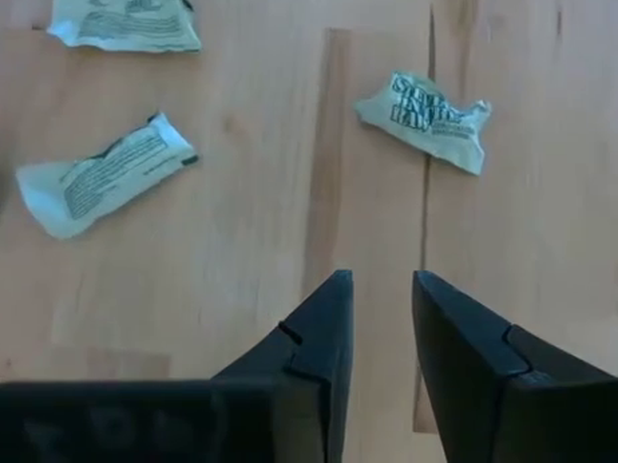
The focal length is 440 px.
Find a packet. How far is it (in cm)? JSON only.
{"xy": [411, 110], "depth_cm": 16.3}
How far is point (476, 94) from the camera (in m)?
0.178
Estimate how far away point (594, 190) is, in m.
0.172
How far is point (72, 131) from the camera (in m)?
0.167
